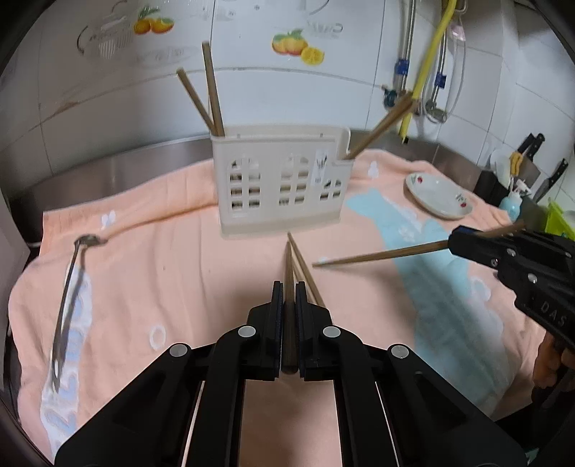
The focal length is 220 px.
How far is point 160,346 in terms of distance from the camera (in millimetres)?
170

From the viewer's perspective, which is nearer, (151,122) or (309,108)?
(151,122)

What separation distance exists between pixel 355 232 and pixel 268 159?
0.181 meters

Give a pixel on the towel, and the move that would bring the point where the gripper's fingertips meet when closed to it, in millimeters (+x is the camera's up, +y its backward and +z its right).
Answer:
(180, 280), offset (-23, -105, -129)

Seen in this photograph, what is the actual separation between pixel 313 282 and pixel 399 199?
31.0cm

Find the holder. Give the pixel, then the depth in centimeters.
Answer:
[284, 180], 26.8 centimeters

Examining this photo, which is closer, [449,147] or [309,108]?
[309,108]

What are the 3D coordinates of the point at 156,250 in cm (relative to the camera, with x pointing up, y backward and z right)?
(-2.5, -26.4, -18.2)

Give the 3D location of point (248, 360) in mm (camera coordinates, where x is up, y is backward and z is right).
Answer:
(-46, -69, -15)

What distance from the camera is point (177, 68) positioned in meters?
0.233

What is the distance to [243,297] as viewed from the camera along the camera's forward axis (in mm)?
232

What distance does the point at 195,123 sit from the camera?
307mm

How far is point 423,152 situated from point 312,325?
0.640 m

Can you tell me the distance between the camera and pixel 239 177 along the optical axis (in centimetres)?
25.1

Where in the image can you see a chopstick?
[288,262]

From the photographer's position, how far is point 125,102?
227mm

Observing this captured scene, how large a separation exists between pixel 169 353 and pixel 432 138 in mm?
756

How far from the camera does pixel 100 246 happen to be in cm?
23.5

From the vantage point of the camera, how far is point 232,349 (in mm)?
68

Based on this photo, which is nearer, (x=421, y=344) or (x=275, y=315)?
(x=275, y=315)
